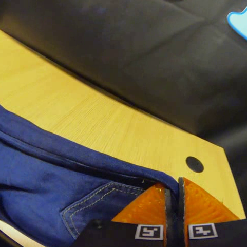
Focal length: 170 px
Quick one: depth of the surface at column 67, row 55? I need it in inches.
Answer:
~16.4 inches
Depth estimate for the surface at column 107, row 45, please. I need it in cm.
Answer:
~37.2 centimeters
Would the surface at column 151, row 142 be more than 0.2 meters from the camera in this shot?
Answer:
yes
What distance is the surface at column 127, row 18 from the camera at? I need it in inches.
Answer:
~12.6 inches
